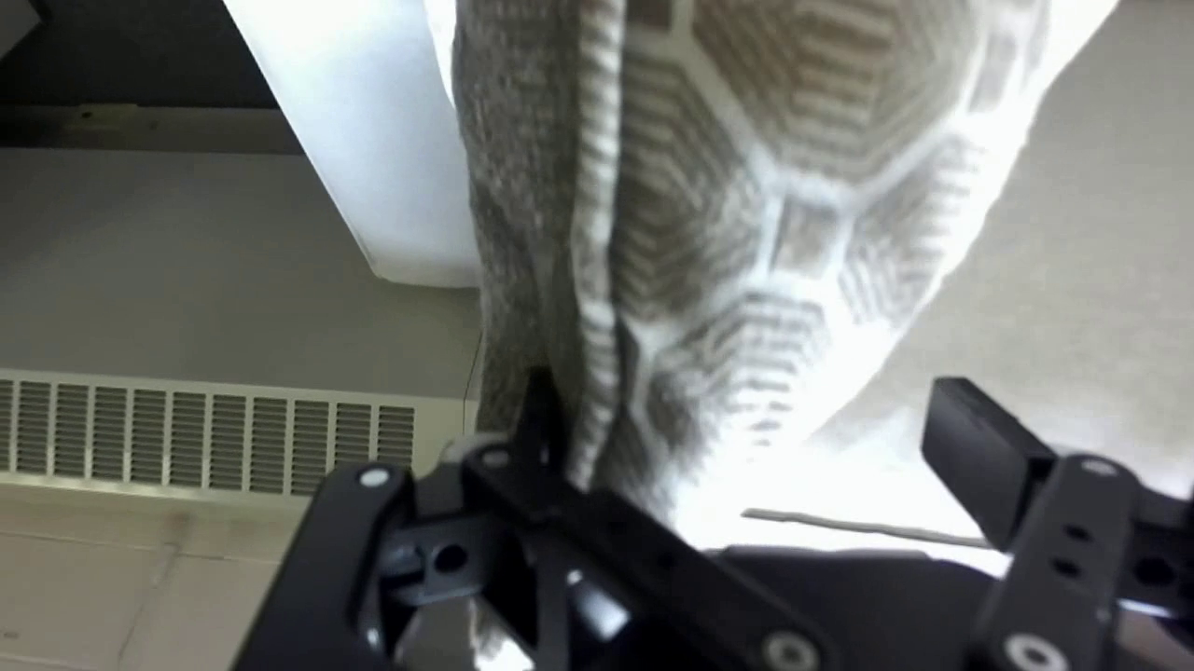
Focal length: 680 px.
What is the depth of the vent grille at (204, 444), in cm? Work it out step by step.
Actual size ≈ 13.2 cm
Opposite edges: (202, 489), (208, 385)
Size in the image = √((208 − 202)² + (489 − 385)²) = 104 px
Depth = focal length × actual size ÷ size in the image = 680 × 13.2 ÷ 104 = 86.3 cm
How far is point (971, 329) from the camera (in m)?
0.466
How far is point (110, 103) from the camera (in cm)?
131.6
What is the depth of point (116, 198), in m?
1.081
